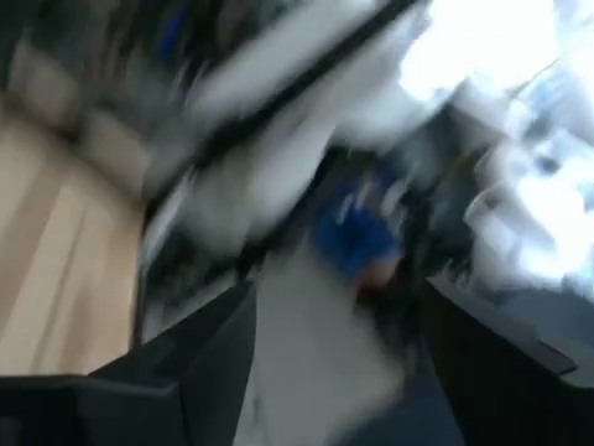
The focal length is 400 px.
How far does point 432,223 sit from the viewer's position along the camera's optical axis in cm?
276.7

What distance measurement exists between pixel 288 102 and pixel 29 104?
1.333ft

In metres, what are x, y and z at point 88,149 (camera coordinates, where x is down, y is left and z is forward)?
(-0.125, 0.354, 0.680)

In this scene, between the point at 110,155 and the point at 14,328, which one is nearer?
the point at 14,328

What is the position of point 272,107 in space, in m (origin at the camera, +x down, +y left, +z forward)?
(-0.199, 0.042, 0.692)

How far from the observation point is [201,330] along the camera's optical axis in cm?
7.4

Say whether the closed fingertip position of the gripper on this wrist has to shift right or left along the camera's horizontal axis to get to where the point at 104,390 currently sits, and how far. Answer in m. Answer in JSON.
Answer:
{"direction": "left", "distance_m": 0.030}

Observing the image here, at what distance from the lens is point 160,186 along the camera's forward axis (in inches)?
28.67

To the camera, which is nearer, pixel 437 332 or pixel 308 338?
pixel 437 332

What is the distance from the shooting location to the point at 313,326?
3.51 metres

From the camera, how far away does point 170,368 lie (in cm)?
6.0

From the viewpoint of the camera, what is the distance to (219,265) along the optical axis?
0.84 meters

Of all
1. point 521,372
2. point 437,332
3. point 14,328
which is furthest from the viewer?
point 14,328

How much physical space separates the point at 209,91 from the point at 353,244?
2.99 metres

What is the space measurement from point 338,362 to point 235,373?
11.501 ft

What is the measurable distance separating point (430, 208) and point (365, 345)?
5.326 feet

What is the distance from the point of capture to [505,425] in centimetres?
6.8

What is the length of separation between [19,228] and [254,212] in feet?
1.36

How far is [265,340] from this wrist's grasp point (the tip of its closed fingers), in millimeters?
2688

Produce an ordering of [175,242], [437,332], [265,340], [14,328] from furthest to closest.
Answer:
[265,340], [175,242], [14,328], [437,332]

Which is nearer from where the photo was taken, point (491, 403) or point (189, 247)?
point (491, 403)

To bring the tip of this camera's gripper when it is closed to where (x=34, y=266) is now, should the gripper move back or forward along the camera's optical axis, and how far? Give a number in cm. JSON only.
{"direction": "forward", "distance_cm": 34.2}

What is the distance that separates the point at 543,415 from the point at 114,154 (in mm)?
741

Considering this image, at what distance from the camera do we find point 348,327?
3734 mm

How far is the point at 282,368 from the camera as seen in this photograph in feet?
8.64

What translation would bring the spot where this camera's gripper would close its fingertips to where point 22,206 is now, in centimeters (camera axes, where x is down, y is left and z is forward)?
(-4.1, 34.9, 38.2)

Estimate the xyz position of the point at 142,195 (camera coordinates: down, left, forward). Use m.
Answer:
(-0.050, 0.281, 0.731)
